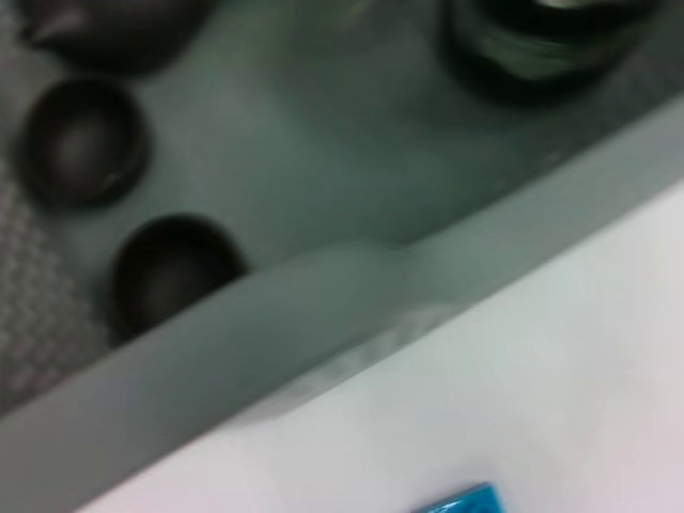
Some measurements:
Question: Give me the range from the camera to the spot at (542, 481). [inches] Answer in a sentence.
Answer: From where the picture was taken, the spot at (542, 481) is about 9.0 inches away.

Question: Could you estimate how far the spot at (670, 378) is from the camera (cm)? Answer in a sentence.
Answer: Seen from the camera, the spot at (670, 378) lies at a depth of 23.2 centimeters.

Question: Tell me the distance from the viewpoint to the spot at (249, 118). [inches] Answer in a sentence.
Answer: Along the camera's viewing axis, the spot at (249, 118) is 10.4 inches out.

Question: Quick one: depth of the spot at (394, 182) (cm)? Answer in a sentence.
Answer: The estimated depth of the spot at (394, 182) from the camera is 25.3 centimeters.

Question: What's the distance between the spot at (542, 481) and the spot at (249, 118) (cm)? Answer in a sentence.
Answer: From the spot at (542, 481) to the spot at (249, 118) it is 17.5 centimeters.

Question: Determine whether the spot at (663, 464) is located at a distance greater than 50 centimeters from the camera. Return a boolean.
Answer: False

